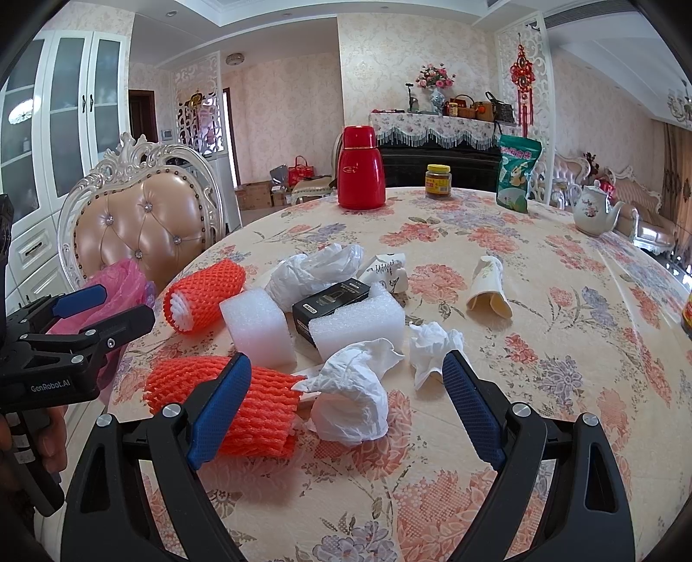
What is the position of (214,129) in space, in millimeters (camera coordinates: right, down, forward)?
(-1718, -2022, 2692)

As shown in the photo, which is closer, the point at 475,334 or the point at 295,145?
the point at 475,334

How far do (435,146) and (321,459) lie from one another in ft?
8.648

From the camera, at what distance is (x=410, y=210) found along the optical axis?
2.287 ft

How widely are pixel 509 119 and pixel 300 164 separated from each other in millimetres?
3044

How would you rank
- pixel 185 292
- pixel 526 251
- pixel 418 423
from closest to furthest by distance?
pixel 418 423
pixel 185 292
pixel 526 251

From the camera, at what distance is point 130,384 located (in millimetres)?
219

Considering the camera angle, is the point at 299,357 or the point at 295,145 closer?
the point at 299,357

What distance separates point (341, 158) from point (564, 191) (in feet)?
8.344

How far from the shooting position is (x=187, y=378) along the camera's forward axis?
0.159m

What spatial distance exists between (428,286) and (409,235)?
19.9 centimetres

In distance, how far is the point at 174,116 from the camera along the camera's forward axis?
2.439 metres

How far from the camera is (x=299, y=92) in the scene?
3.246m

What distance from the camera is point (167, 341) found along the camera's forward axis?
11.33 inches

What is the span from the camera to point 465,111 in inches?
79.97

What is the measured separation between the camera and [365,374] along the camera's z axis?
0.550ft

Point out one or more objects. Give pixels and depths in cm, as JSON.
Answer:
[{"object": "paper cup", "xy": [486, 289], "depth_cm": 28.6}, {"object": "white plastic bag", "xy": [315, 268], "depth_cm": 29.7}, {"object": "black box", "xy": [330, 298], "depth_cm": 28.7}]

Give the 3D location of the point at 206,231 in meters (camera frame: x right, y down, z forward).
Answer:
(-0.392, -0.152, 0.655)
